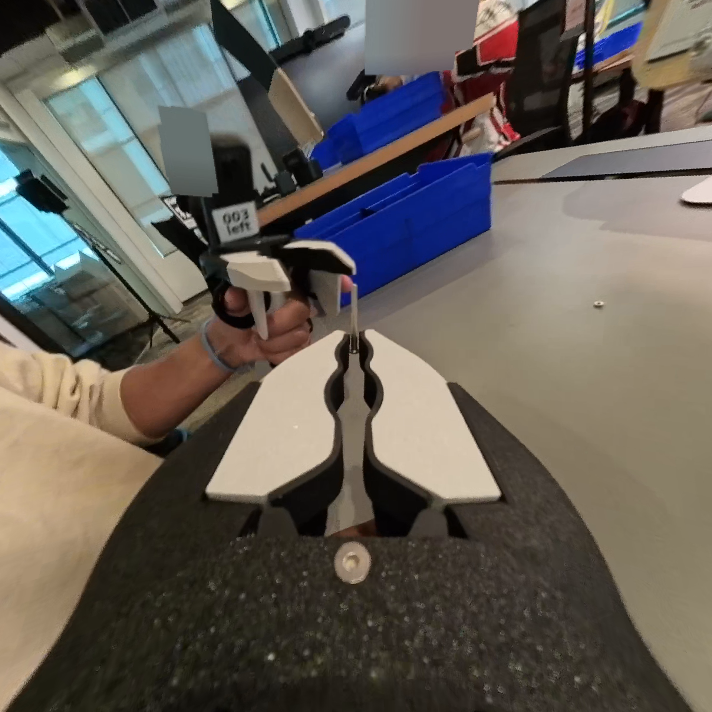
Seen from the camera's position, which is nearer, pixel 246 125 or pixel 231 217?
pixel 231 217

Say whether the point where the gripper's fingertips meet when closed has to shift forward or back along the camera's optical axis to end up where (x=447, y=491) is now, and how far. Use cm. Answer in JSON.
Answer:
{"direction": "back", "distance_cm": 7.9}

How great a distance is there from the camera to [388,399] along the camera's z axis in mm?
89

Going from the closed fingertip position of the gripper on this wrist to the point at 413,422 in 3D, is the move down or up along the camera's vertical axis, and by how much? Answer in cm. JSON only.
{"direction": "down", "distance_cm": 2.8}

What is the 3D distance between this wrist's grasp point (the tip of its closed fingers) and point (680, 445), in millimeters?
176

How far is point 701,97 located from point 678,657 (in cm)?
459.3

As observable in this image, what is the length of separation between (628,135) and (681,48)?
8.798ft

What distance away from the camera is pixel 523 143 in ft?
3.65

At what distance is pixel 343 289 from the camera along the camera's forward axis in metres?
0.26

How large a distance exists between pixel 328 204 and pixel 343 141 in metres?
0.27

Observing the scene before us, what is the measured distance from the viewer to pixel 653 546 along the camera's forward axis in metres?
0.13

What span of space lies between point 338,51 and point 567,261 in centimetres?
422.6

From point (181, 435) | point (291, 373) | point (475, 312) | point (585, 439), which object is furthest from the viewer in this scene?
point (181, 435)

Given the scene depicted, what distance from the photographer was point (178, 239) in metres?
2.06

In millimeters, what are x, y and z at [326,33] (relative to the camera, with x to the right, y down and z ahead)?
(-294, -3212, 2976)

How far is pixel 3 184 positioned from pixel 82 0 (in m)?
2.09

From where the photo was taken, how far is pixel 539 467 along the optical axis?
0.07 meters

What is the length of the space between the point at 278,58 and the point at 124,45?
1607 millimetres

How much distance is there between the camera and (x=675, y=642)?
10.8 cm

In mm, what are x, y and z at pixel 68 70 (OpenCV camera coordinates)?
(-3211, -3182, 3331)

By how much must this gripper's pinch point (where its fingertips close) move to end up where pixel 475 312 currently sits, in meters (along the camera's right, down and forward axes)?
(0.126, -0.036, 0.170)

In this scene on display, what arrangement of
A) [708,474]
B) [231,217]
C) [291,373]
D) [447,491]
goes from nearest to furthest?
[447,491], [291,373], [708,474], [231,217]

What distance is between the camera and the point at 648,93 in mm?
2006

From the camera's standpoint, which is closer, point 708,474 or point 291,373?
point 291,373

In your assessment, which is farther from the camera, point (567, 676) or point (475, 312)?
point (475, 312)

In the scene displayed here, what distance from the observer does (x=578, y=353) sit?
0.22 m

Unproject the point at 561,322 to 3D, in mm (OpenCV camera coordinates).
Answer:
(174, -28, 254)
